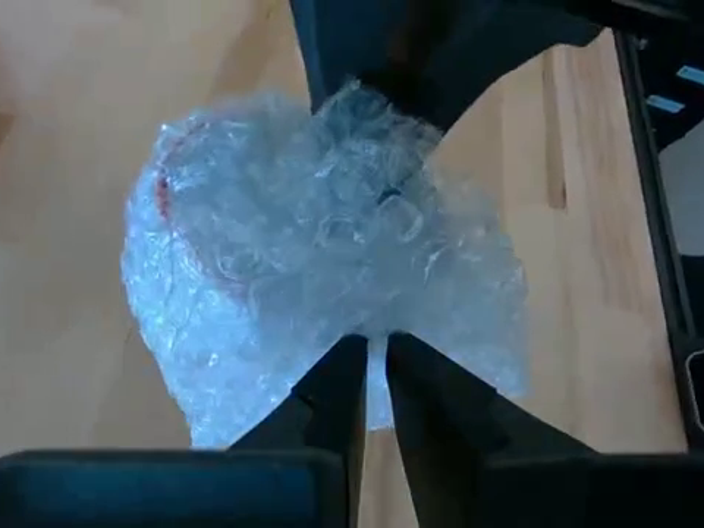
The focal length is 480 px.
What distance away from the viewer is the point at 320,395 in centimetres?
7.2

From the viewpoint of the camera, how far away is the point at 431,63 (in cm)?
13.0

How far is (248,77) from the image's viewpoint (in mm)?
287

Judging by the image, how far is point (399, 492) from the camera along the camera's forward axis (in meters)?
0.206

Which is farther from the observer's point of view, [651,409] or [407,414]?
[651,409]

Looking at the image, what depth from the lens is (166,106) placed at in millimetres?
263

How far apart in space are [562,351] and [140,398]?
0.697ft

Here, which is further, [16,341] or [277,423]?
[16,341]

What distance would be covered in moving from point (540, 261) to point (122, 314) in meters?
0.227

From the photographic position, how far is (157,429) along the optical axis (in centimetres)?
19.1

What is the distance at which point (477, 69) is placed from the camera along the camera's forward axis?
135mm

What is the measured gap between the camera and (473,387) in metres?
0.076

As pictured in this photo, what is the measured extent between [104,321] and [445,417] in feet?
0.600

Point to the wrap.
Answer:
[176, 206]

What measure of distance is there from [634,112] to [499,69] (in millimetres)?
296

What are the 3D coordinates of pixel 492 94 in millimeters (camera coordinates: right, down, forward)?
(98, -120, 339)

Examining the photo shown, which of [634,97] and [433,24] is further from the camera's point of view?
[634,97]

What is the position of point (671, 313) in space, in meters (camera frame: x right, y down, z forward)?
(0.191, 0.030, 0.290)
